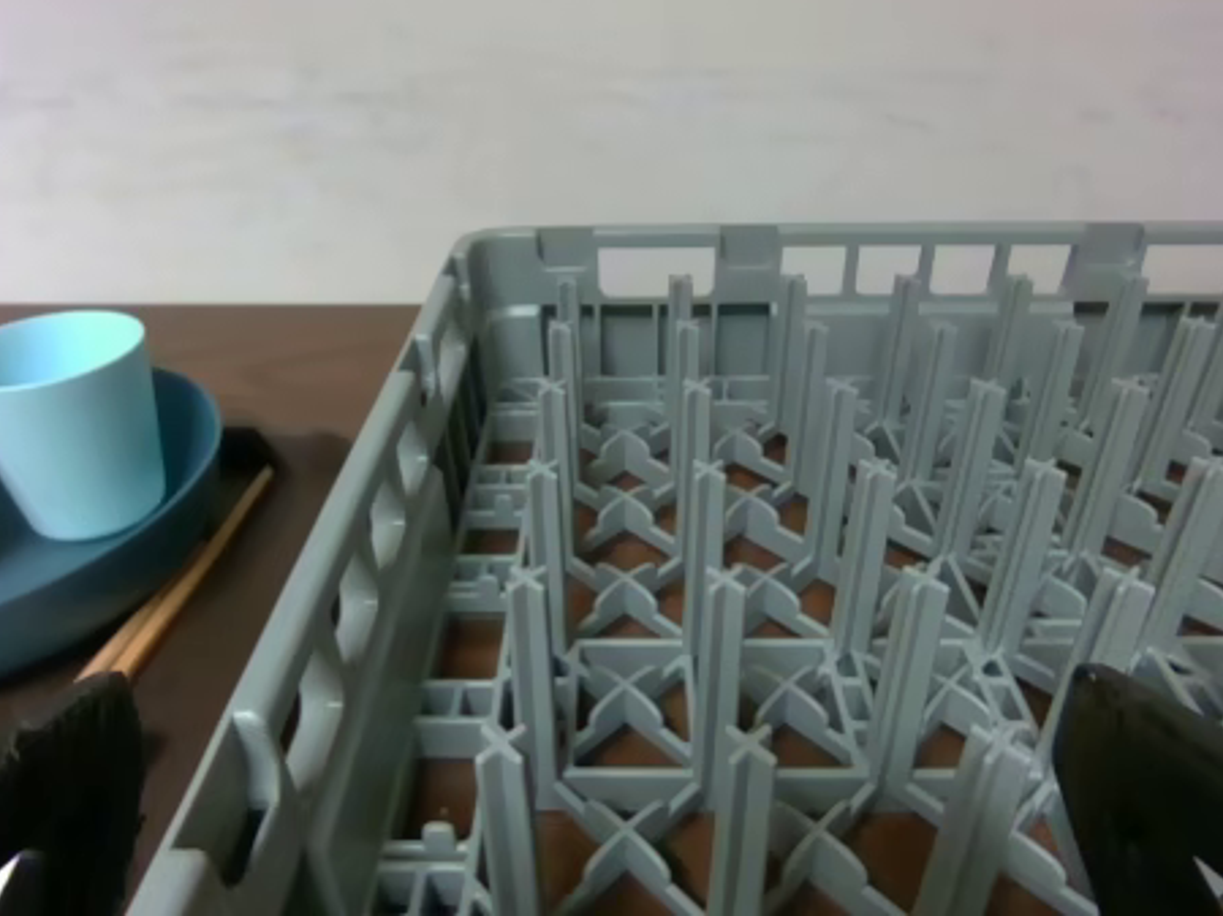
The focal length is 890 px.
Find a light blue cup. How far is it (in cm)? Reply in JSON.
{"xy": [82, 493], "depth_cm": 36.6}
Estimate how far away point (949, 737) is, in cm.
29.0
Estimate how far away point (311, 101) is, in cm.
55.7
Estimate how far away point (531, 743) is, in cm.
26.0
